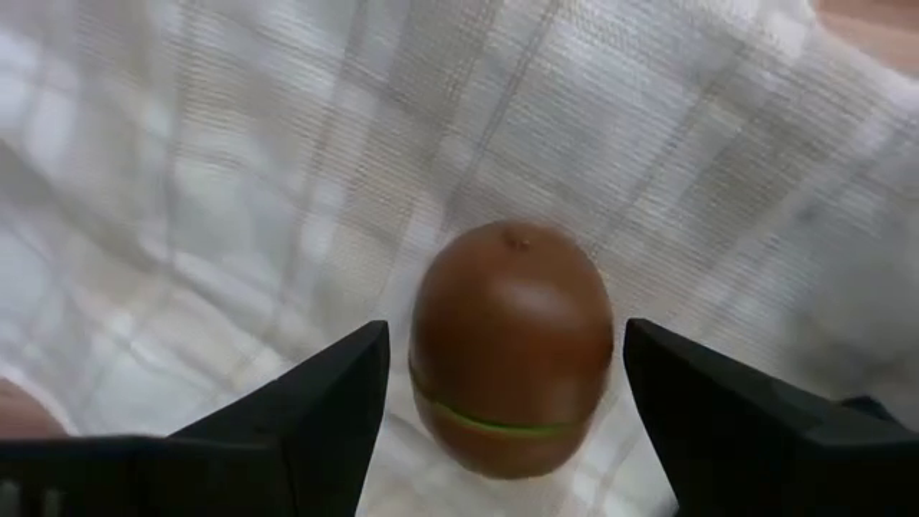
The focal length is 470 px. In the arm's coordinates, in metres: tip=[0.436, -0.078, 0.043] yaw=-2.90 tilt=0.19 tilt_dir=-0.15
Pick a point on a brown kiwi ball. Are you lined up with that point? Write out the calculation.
Brown kiwi ball: at (510, 345)
Spot straight below the gripper: (512, 337)
Error right in the picture ≈ 0.001 m
Error up in the picture ≈ 0.004 m
Picture right, in the arm's axes = (cos(yaw), sin(yaw)) = (cos(-2.90), sin(-2.90)) = (-0.971, -0.239)
Picture up, in the arm's axes = (-sin(yaw), cos(yaw)) = (0.239, -0.971)
Move = error right · picture right + error up · picture up = 0.001 · (-0.971, -0.239) + 0.004 · (0.239, -0.971) = (0.000, -0.004) m
Goal = tip + move = (0.436, -0.078) + (0.000, -0.004) = (0.436, -0.082) m
Length of the move = √(0.000² + (-0.004)²) = 0.004 m
Lined up (within 0.02 m)? 0.004 < 0.02, so yes
